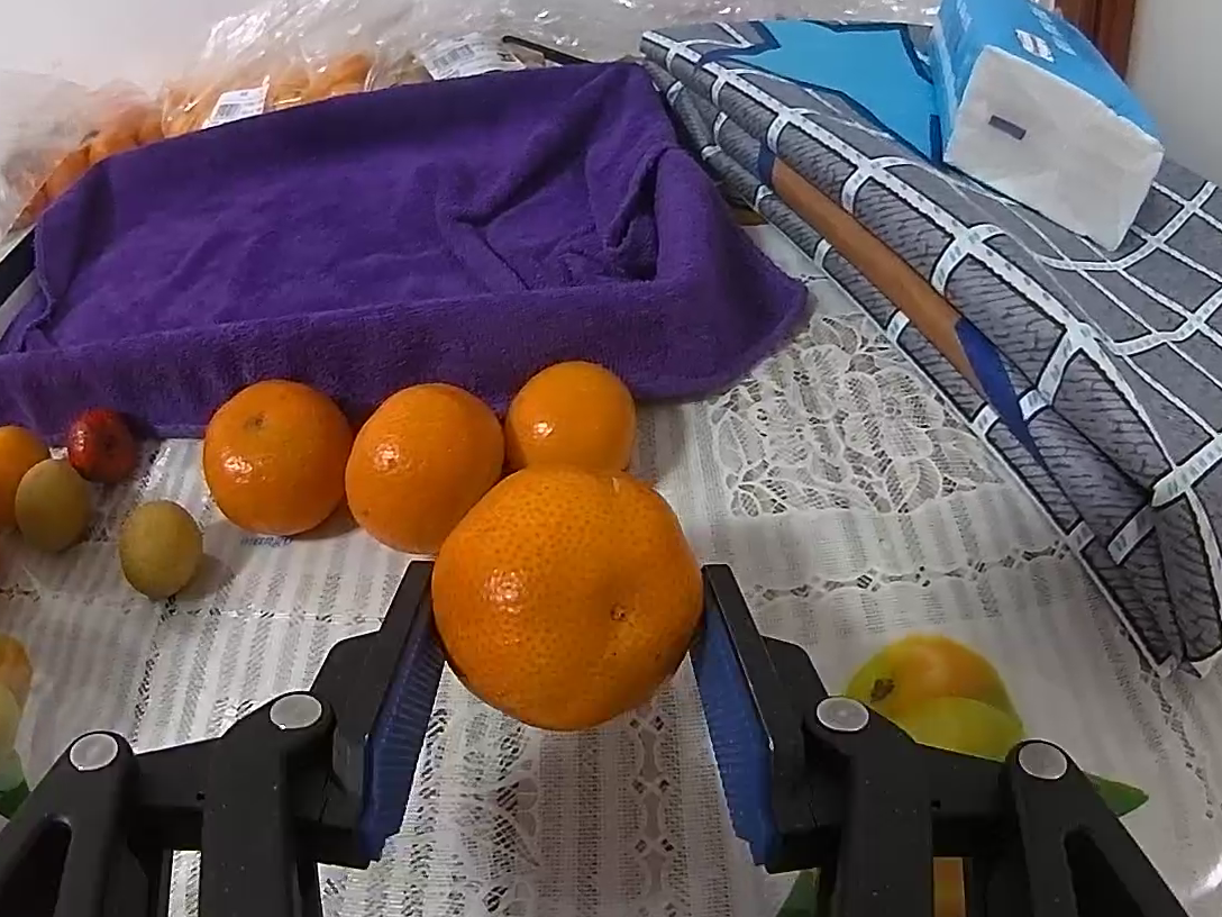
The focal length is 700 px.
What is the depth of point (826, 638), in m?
0.14
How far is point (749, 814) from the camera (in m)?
0.07
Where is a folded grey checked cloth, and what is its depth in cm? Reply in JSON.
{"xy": [1120, 315], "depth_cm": 16.7}
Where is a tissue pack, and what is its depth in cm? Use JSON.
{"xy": [1042, 124], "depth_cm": 19.5}
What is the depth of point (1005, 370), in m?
0.15
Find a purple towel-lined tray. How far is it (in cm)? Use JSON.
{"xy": [374, 237], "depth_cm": 26.7}
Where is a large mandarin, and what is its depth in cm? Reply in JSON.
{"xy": [566, 600], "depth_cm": 9.5}
